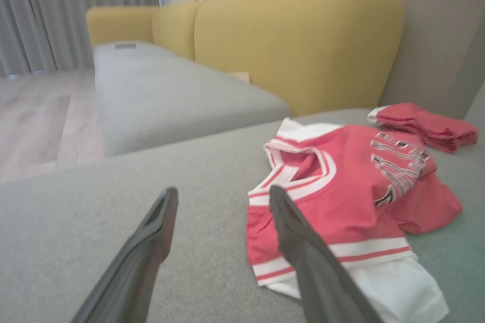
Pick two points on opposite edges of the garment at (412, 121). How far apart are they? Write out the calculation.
Physical size: about 19.7 cm
Endpoints: (374, 109), (475, 143)
Size in pixels = sqrt((475 - 374)^2 + (143 - 109)^2) = 107 px
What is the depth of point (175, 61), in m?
1.214
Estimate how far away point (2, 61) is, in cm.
266.7
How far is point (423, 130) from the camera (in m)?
0.396
